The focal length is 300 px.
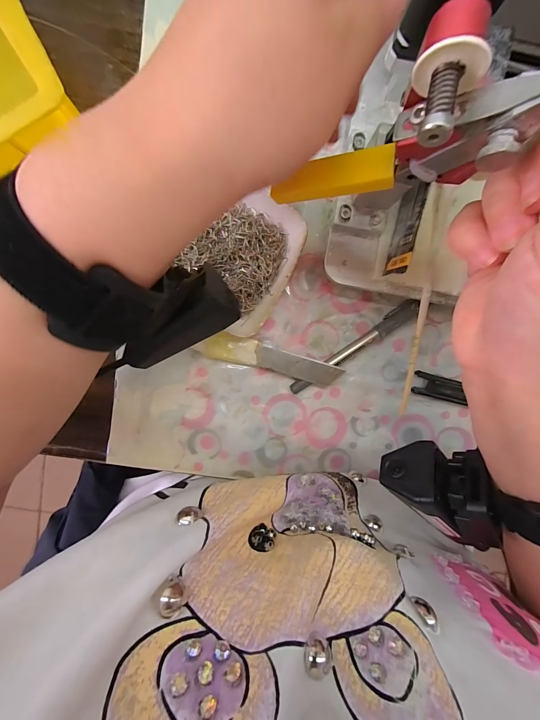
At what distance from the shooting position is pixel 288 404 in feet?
0.793

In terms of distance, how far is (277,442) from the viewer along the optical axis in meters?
0.244

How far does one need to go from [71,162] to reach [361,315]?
7.75 inches

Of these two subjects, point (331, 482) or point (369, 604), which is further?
point (331, 482)

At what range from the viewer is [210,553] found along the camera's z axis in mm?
148

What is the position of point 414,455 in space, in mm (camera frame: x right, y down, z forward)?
(78, 52, 161)

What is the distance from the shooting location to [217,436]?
0.789 ft

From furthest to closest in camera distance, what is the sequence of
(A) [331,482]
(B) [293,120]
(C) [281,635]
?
(A) [331,482]
(C) [281,635]
(B) [293,120]

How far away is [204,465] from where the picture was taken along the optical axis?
0.808 feet

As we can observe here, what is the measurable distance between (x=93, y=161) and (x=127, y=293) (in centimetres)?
4.2

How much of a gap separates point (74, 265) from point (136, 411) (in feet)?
0.535

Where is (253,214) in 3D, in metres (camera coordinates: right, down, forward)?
(-0.012, -0.105, 0.217)

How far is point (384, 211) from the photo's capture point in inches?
7.83

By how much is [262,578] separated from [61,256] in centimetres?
16.2

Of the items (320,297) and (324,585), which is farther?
(320,297)

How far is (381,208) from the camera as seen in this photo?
195 millimetres

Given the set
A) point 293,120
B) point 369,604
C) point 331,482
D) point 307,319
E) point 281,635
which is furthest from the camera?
point 307,319

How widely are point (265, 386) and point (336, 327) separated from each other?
7.4 centimetres

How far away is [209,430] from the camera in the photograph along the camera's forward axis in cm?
24.0

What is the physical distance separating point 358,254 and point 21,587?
24.6 centimetres

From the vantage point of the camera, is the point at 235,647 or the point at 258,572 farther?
the point at 258,572

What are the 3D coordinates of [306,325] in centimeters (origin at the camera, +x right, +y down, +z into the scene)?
(2.9, -2.7, 23.5)

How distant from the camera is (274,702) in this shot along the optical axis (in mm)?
102
